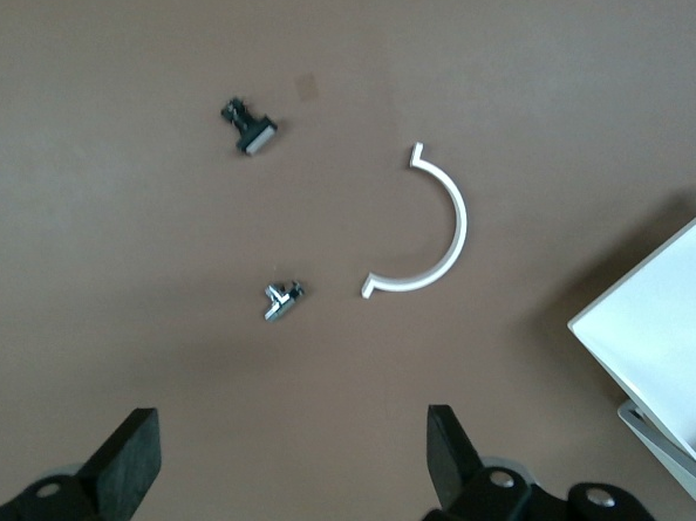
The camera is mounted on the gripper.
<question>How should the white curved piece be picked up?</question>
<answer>Grip gently across its thin band</answer>
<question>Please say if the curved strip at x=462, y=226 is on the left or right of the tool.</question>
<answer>Right</answer>
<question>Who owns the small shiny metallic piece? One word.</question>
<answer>Unknown</answer>
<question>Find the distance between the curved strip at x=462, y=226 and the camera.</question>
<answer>Approximately 540 millimeters</answer>
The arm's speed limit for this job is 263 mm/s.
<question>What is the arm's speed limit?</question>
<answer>The arm's speed limit is 263 mm/s.</answer>
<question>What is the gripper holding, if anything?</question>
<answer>Nothing, it's empty</answer>
